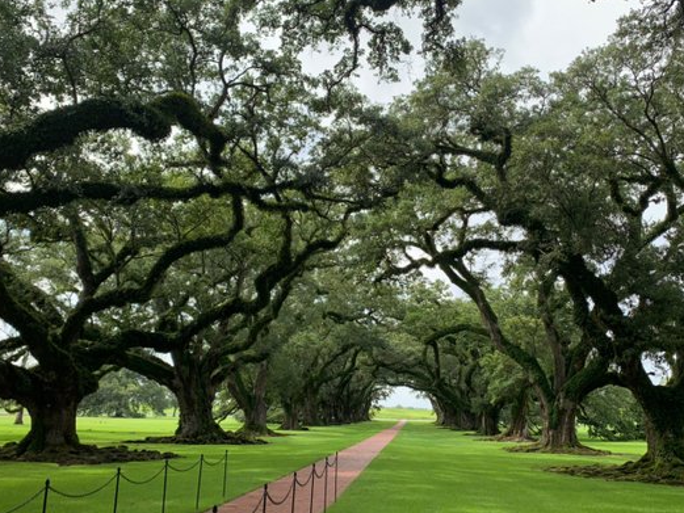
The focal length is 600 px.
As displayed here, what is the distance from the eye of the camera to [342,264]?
27.5m

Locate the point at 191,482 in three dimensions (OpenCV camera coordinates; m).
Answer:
(-3.61, 5.42, 14.49)

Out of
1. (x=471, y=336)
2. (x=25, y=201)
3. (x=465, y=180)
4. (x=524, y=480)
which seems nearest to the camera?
(x=25, y=201)

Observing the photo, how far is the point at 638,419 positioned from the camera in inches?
1871

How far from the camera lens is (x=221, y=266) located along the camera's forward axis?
95.2 ft

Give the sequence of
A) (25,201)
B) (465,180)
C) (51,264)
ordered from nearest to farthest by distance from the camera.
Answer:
(25,201), (465,180), (51,264)

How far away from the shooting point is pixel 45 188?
12050 mm

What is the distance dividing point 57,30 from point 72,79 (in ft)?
3.52

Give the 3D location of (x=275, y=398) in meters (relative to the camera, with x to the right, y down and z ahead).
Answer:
(-5.93, 12.63, 53.52)

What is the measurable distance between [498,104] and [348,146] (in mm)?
5032

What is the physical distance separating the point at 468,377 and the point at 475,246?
98.7 ft

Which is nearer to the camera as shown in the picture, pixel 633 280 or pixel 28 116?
pixel 28 116

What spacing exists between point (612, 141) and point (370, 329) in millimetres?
31884

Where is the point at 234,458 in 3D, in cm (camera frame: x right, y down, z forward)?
(-390, 736, 2192)

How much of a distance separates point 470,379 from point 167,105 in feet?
143

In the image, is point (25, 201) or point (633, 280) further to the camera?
point (633, 280)

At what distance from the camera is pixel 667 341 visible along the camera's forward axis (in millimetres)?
16647

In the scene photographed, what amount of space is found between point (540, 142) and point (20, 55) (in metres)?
12.5

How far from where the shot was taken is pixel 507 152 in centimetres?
1920

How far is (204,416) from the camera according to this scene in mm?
31363

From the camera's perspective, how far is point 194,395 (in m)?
31.2

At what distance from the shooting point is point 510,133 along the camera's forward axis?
18664 millimetres

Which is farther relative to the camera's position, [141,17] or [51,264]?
[51,264]
